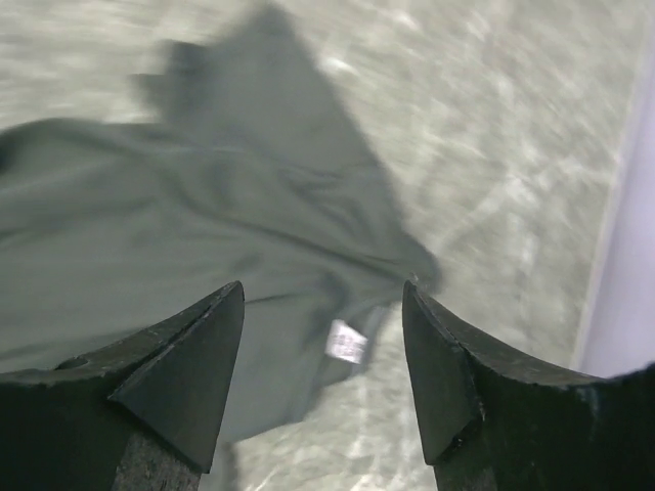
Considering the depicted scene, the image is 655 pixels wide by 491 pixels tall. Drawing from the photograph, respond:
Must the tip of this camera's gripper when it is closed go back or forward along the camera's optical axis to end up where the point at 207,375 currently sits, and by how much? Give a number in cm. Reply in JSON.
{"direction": "back", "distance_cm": 4.2}

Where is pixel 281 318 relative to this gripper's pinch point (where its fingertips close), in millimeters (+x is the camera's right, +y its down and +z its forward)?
(-35, 39, 158)

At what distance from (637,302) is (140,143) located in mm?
404

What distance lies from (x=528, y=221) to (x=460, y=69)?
136 millimetres

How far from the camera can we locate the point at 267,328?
306mm

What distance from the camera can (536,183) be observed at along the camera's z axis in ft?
1.073

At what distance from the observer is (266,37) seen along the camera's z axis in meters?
0.317

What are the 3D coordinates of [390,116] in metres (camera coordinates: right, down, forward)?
(0.044, -0.102, 0.321)

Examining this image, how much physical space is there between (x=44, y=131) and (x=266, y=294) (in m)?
0.208

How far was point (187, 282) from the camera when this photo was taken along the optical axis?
0.303 metres

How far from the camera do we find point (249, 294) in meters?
0.306

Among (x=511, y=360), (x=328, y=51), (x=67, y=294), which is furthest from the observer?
(x=328, y=51)

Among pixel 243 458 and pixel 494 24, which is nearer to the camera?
pixel 243 458

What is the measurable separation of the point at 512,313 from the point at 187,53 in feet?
1.076

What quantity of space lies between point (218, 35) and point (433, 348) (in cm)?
30.9

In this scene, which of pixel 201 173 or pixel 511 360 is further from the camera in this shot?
pixel 201 173

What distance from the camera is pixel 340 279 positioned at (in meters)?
0.312

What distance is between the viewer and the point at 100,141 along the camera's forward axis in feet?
0.996

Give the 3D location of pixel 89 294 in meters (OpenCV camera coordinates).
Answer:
(-0.179, 0.037, 0.291)

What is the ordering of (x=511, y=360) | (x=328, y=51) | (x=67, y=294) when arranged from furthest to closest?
(x=328, y=51) > (x=67, y=294) > (x=511, y=360)

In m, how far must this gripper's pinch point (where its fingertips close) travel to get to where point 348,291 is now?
0.164

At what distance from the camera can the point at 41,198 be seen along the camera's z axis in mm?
298

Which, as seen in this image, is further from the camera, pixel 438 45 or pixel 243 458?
pixel 438 45

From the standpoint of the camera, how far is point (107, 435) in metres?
0.063

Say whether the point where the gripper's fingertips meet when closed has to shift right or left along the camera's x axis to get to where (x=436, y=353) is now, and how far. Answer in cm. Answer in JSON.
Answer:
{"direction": "right", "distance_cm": 2.9}

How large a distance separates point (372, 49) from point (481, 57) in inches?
3.59

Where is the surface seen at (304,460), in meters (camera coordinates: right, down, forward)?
(-0.023, 0.165, 0.303)
